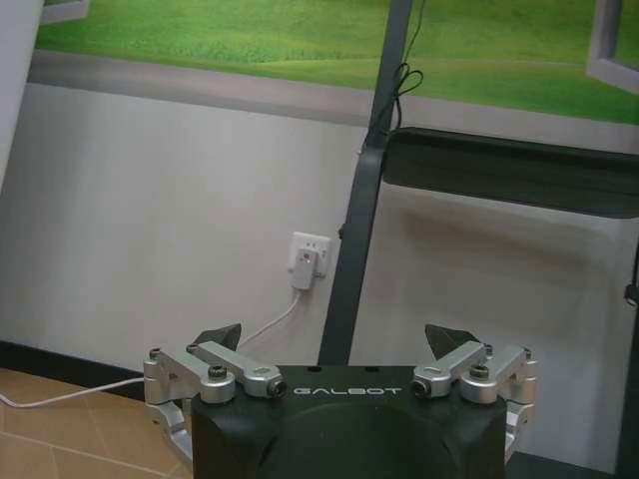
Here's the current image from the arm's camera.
- Pick the farther one: point (320, 71) or point (150, 449). Tell me briefly.
- Point (320, 71) is further away.
- Depth of point (347, 350) from the viewer? Tell me briefly.
- About 0.536 m from the camera.
- Depth-wise, which is further back, point (566, 194) or point (599, 120)? Tell me briefly.
- point (599, 120)
- Could you estimate how far point (120, 392) is from the camera? Tell me briefly.
- Depth: 0.851 m.
- Looking at this photo, what's the depth of point (422, 101)? Tell me briefly.
- I'd estimate 0.839 m.
